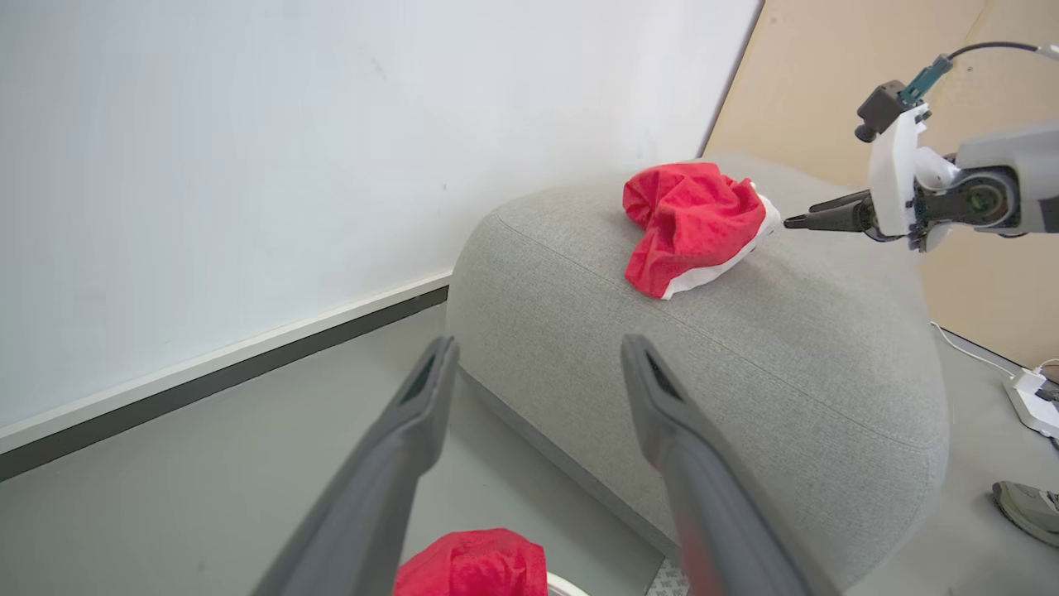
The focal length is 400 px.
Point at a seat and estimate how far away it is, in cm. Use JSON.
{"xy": [786, 372], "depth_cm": 34.9}
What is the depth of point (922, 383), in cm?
35.1
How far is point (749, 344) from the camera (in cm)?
36.6
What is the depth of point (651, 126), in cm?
118.8
